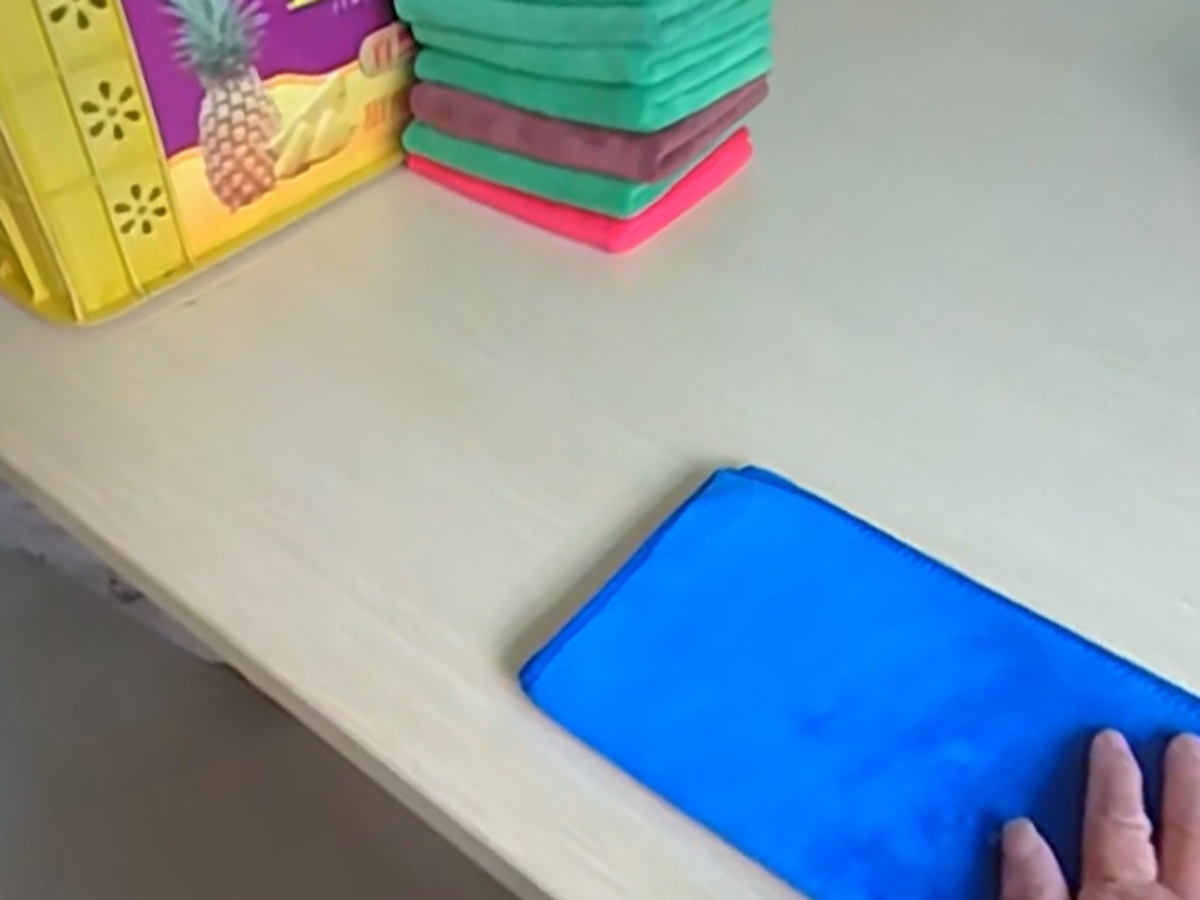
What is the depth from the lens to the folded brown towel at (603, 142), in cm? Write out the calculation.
Edge pixels: (409, 100), (766, 95)
Physical size across the line of sight ≈ 22.9 cm
Size in pixels = √((766 - 409)² + (100 - 95)²) = 357 px
Focal length ≈ 1070 px
Distance = focal length × physical size / size in pixels = 1070 × 22.9 / 357 = 68.6 cm
